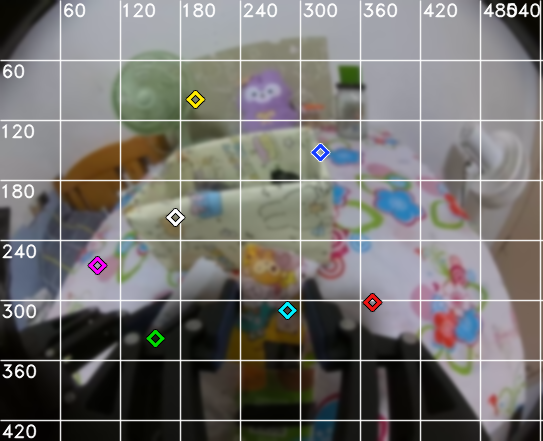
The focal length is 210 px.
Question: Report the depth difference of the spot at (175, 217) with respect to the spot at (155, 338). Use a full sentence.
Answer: The depth of the spot at (175, 217) minus the depth of the spot at (155, 338) comes out to 9.0cm.

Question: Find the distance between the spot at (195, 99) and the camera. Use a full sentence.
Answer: The spot at (195, 99) sits 51.9cm from the camera.

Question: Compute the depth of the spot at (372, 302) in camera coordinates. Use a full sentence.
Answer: Along the camera's viewing axis, the spot at (372, 302) is 16.6cm out.

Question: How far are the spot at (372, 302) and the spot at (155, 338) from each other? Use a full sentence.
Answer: A string stretched from the spot at (372, 302) to the spot at (155, 338) would measure 17.1cm.

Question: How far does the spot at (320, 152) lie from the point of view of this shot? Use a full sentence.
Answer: Seen from the camera, the spot at (320, 152) lies at a depth of 17.7cm.

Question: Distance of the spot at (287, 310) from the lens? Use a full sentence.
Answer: The estimated depth of the spot at (287, 310) from the camera is 11.4cm.

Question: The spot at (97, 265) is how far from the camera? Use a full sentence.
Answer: In camera coordinates, the spot at (97, 265) has a depth of 27.0cm.

